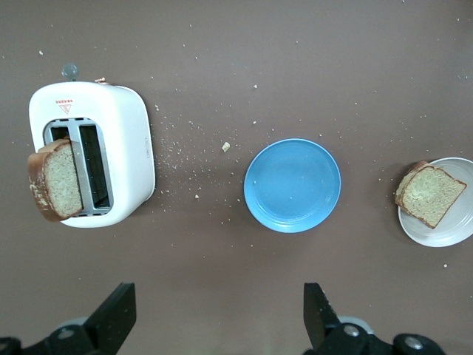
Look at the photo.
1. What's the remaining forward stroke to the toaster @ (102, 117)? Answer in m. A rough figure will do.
0.26 metres
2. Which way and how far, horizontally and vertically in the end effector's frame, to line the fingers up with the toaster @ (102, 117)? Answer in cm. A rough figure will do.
19 centimetres left, then 13 centimetres up
